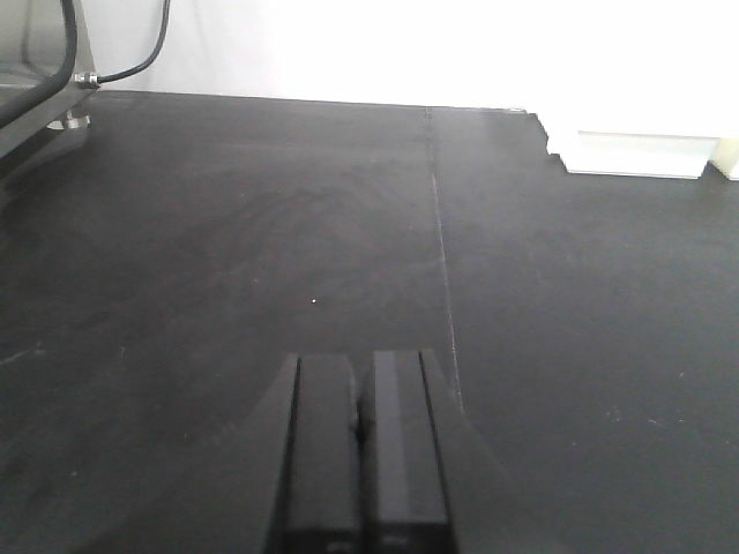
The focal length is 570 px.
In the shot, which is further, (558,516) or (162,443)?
(162,443)

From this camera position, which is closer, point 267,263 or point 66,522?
point 66,522

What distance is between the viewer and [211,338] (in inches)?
14.05

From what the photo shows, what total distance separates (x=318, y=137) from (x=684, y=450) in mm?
477

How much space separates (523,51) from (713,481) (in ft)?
1.920

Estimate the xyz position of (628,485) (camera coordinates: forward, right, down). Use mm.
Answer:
(276, 129, 112)

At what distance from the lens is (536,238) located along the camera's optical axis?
1.548ft

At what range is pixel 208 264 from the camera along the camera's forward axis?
1.404ft

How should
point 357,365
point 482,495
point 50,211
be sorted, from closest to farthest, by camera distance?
point 482,495 < point 357,365 < point 50,211

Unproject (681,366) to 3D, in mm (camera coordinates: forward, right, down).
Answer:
(349, 195, 70)

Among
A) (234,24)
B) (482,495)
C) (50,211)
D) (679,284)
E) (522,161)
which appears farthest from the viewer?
(234,24)

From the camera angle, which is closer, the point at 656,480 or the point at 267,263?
the point at 656,480

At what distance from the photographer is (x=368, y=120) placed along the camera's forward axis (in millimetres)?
708

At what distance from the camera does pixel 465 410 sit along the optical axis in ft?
1.028

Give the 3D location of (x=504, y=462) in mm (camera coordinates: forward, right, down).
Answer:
(285, 72, 105)

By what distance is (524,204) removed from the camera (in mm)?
523

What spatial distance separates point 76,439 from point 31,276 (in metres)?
0.168

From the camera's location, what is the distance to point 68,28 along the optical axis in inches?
24.76

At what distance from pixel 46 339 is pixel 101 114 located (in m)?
0.429

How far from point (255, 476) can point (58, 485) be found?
0.243 meters

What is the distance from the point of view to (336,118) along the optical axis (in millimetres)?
714

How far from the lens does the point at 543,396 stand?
1.061ft
